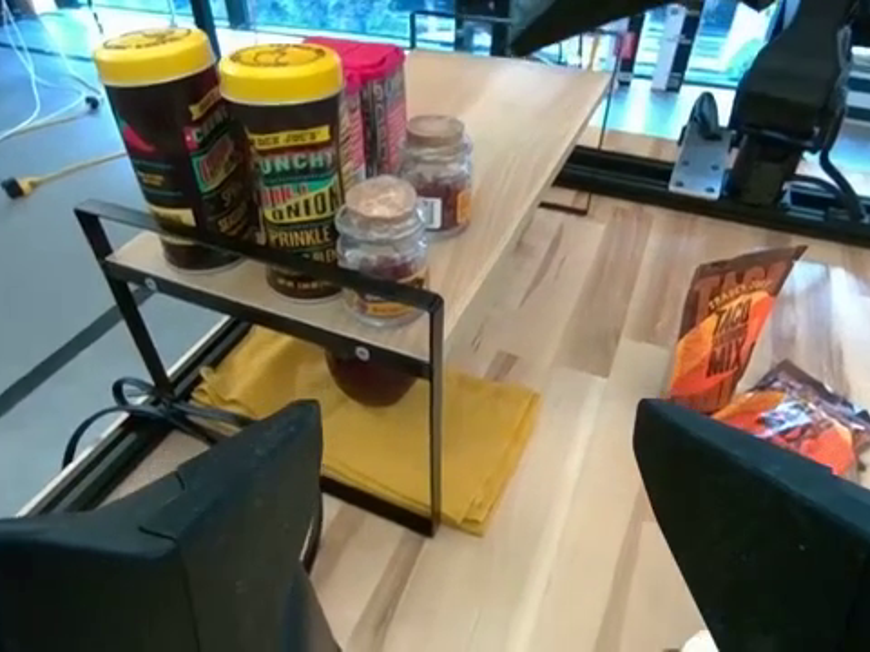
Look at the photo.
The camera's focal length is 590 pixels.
How far must the arm move sideways so the gripper is aligned with the yellow cloth located at (270, 373)? I need it in centimetres. Return JSON. Positive means left.
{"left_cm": 11.9}

From the wrist camera view, how far is the jar located at (435, 154) from the fingertips? I need it in centimetres. Return JSON.
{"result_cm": 22.0}

how much further does the gripper need to advance to be level with the yellow cloth located at (270, 373)
I need it in centimetres. Return JSON.
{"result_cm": 30.2}

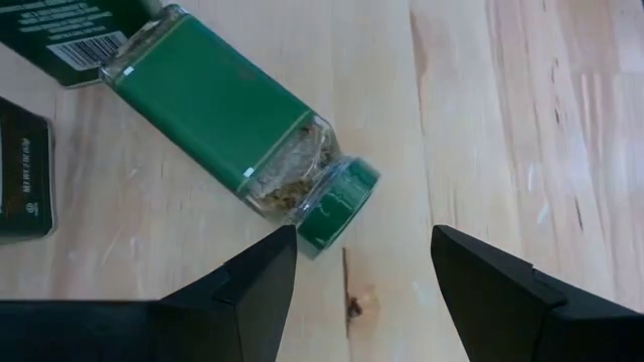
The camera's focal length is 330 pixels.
How far must the arm move sideways so the gripper is aligned with the green-lidded spice jar located at (254, 135)? I need it in centimetres. Return JSON. Use signs: + is left.
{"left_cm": 3.6}

From the wrist camera view, how far is the green lid located at (334, 211) from the fingertips? I need it in centimetres. Return JSON.
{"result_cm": 1.5}

how much further does the gripper need to advance to be level with the green-lidded spice jar located at (254, 135)
I need it in centimetres. Return JSON.
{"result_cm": 1.9}

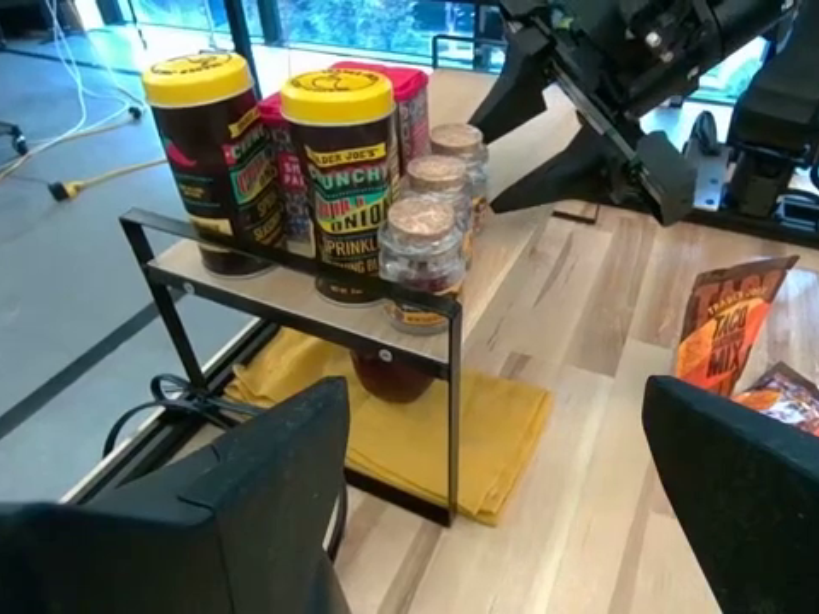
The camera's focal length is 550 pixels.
How far must the arm move sideways so the gripper is aligned with the orange foil packet located at (732, 295)? I need it in centimetres. Return JSON. Positive means left.
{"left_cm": -19.4}

From the wrist camera view, how far is the cork-topped jar located at (456, 137) from the fingertips? I need it in centimetres. Return JSON.
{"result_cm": 23.3}

how much further does the gripper need to advance to be level with the brown packet located at (782, 394)
I need it in centimetres. Return JSON.
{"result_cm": 28.0}

